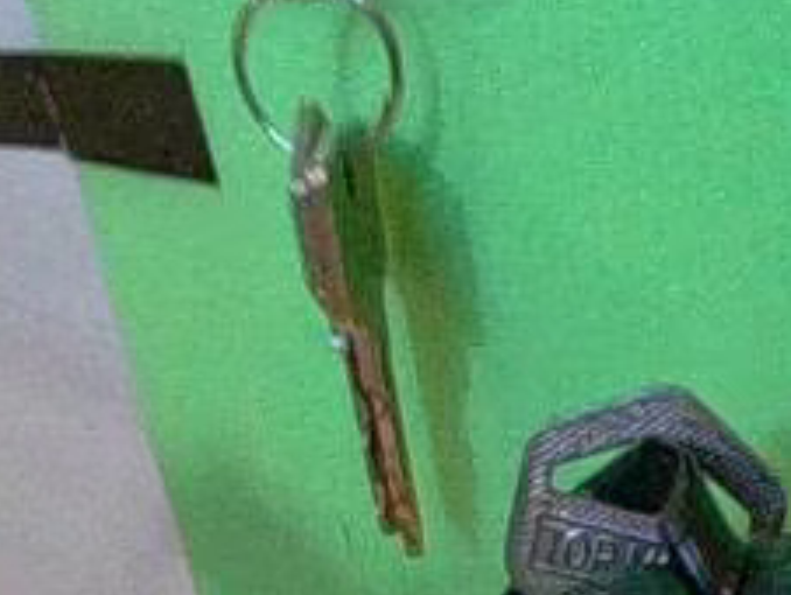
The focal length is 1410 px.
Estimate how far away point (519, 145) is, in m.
0.136
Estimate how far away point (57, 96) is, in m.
0.215
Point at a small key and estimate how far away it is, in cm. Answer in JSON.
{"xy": [330, 162], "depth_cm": 13.8}
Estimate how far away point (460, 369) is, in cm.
15.8
